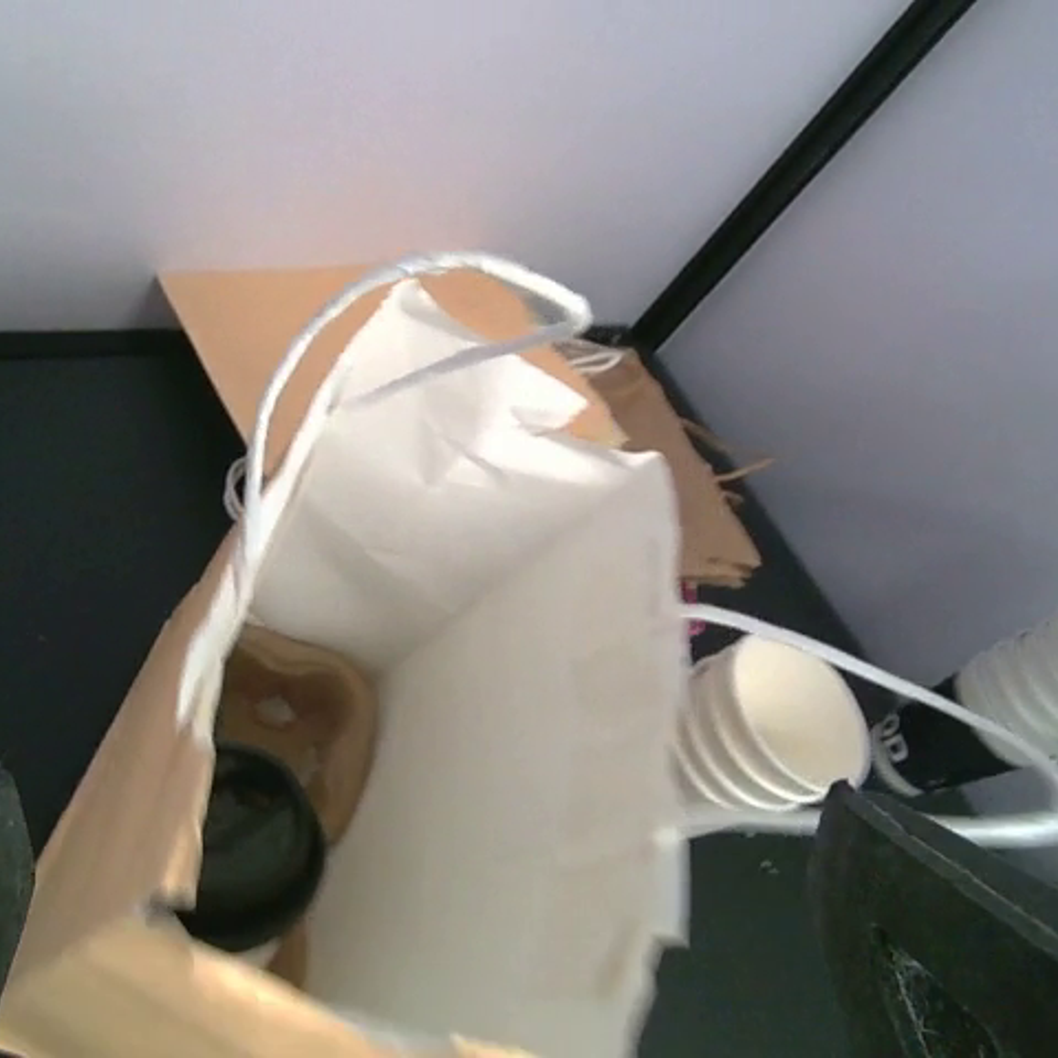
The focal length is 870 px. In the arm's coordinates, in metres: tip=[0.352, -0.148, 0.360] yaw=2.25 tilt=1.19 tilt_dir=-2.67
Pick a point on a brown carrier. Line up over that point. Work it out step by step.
Brown carrier: pixel (316, 717)
Going straight down, the gripper lands: below the picture
Offset right in the picture ≈ 0.093 m
Offset up in the picture ≈ 0.186 m
Picture right, in the arm's axes = (cos(yaw), sin(yaw)) = (cos(2.25), sin(2.25)) = (-0.628, 0.778)
Picture up, in the arm's axes = (-sin(yaw), cos(yaw)) = (-0.778, -0.628)
Move = offset right × picture right + offset up × picture up = 0.093 × (-0.628, 0.778) + 0.186 × (-0.778, -0.628) = (-0.203, -0.044) m
Target = tip + move = (0.352, -0.148) + (-0.203, -0.044) = (0.149, -0.192) m
Length of the move = √((-0.203)² + (-0.044)²) = 0.208 m
Lined up to begin with (within 0.02 m)? 0.208 ≥ 0.02, so no
